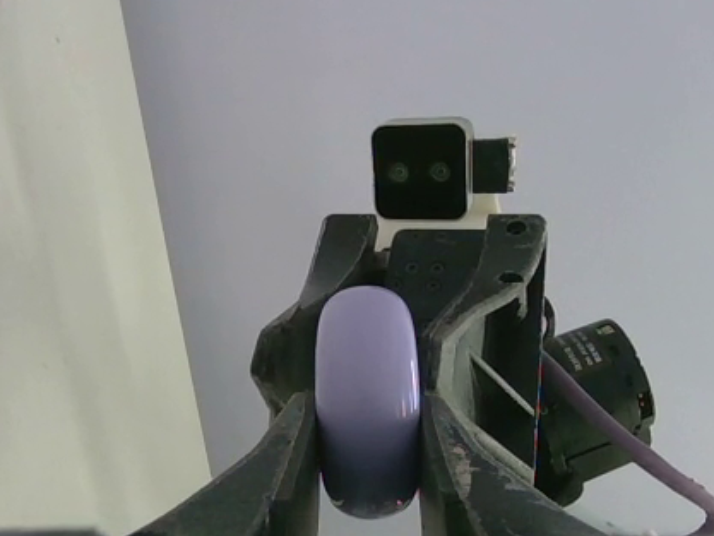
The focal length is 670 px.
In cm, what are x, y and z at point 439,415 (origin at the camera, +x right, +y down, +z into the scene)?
(1.6, 2.8, 12.6)

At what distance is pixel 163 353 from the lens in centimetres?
57.8

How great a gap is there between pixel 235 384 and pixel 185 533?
0.66 m

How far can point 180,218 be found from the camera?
0.71m

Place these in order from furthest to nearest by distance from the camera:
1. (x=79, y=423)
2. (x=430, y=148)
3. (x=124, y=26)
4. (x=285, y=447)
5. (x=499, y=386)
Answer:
(x=124, y=26)
(x=79, y=423)
(x=430, y=148)
(x=499, y=386)
(x=285, y=447)

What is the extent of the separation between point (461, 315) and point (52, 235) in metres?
0.30

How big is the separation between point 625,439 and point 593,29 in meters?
0.57

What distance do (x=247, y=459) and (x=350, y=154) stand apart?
2.066ft

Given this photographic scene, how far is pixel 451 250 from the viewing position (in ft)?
0.84

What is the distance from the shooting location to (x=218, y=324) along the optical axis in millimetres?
718

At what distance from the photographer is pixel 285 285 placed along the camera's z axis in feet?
2.36

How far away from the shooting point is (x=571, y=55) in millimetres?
718

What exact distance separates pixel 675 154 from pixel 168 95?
1.783 feet

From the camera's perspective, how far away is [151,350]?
546 millimetres

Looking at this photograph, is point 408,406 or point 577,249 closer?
point 408,406

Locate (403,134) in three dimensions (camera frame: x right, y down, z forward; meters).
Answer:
(0.019, -0.055, 0.281)

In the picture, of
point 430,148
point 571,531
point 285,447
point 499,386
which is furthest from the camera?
point 430,148

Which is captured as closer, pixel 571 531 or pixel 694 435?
pixel 571 531

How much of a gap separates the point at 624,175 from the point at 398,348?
26.37 inches

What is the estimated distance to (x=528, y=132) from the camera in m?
0.72

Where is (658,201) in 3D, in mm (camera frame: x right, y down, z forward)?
(331, -73, 727)

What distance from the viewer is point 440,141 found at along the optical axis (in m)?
0.28

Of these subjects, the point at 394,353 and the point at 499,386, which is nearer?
the point at 394,353
